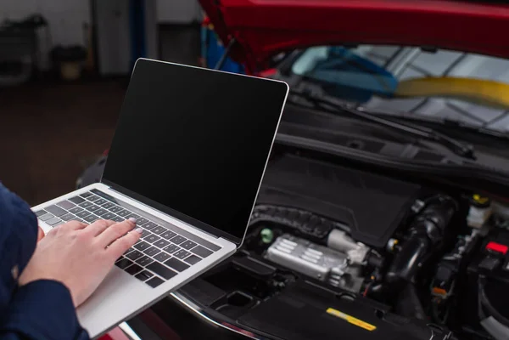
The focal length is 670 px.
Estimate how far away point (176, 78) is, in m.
1.030
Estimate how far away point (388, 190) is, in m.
1.250
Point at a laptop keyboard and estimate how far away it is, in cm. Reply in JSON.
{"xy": [152, 245], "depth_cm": 94.7}
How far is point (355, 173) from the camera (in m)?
1.309
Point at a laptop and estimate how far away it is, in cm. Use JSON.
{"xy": [175, 181], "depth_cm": 100.4}
